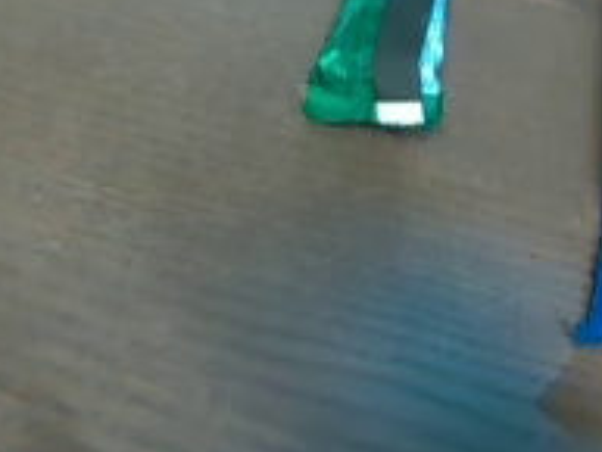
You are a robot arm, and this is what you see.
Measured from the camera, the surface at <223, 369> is 0.229m away.
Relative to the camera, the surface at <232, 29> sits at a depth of 0.284m.
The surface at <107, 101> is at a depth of 0.264m.
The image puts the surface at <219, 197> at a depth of 0.254m.
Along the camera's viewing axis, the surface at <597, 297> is 0.247m out.
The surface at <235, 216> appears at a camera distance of 0.251m.
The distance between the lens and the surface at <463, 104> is 0.281m.
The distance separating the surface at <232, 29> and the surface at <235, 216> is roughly 0.063m.
